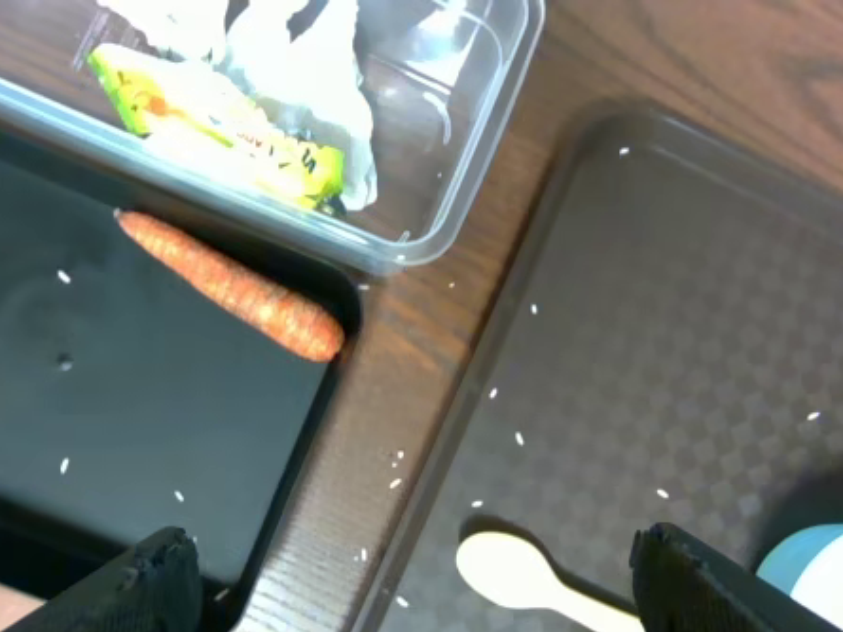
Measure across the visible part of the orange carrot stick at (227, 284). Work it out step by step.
Actual size ~ 13.0 cm
Endpoints: (119, 222), (339, 348)
Size in pixels = sqrt((339 - 119)**2 + (348 - 222)**2) = 254 px
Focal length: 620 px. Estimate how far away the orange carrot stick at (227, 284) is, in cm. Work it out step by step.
Depth = focal length * actual size / size in pixels = 620 * 13.0 / 254 = 31.7 cm
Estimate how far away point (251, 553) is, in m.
0.312
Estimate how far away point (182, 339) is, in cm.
31.8
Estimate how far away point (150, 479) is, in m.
0.311
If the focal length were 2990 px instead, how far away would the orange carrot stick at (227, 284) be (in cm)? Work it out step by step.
Depth = focal length * actual size / size in pixels = 2990 * 13.0 / 254 = 153.0 cm
